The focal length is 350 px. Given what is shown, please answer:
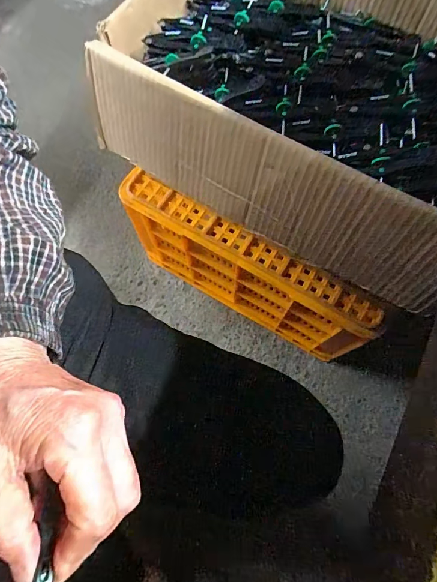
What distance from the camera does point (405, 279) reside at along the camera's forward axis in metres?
0.35

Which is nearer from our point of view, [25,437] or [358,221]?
[25,437]

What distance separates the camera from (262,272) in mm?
549

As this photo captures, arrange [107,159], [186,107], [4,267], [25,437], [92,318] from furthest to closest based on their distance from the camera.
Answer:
[107,159]
[186,107]
[92,318]
[4,267]
[25,437]

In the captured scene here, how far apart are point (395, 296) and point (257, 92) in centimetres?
26.0

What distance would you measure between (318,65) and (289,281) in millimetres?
281

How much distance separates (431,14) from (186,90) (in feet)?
0.98

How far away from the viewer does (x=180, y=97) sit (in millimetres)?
348

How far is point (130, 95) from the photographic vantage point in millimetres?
394

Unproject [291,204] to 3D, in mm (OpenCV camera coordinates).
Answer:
(74, -88, 354)

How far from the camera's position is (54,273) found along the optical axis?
22.5 cm

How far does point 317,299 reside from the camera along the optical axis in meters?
0.53

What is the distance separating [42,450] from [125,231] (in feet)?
2.60

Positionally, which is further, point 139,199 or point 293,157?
point 139,199

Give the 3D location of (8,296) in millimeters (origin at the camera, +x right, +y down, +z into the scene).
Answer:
(-121, 3, 201)

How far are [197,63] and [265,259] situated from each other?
286 mm

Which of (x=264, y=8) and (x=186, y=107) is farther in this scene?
(x=264, y=8)

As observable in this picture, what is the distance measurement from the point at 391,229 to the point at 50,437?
308 mm

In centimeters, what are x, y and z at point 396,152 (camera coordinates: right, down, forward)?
(16.8, -13.1, 33.1)

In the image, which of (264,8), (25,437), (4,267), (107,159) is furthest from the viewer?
(107,159)

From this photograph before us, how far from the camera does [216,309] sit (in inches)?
31.98

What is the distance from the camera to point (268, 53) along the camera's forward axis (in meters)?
0.37

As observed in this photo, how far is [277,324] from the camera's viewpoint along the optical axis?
0.75 m
